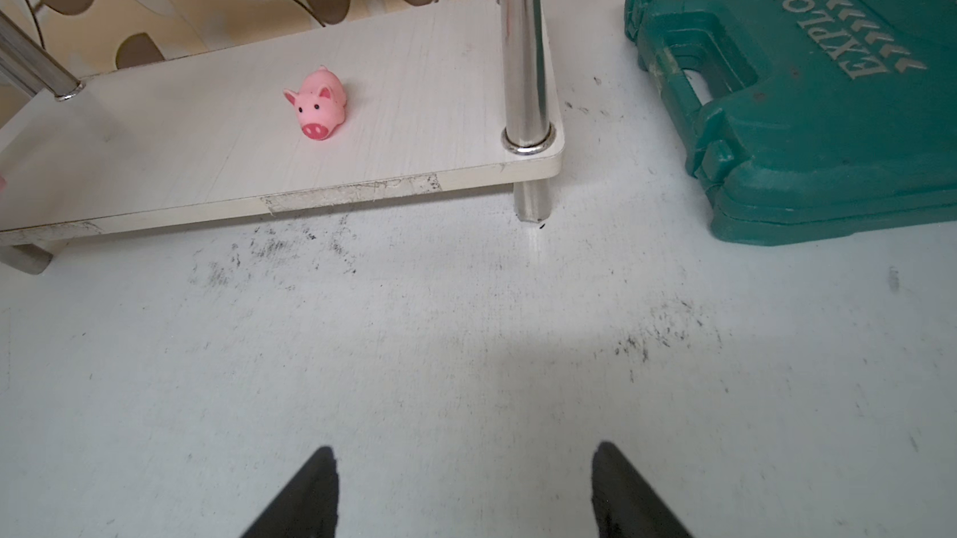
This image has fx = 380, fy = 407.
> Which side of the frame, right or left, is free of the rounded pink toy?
Right.
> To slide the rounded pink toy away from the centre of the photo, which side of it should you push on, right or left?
Right.
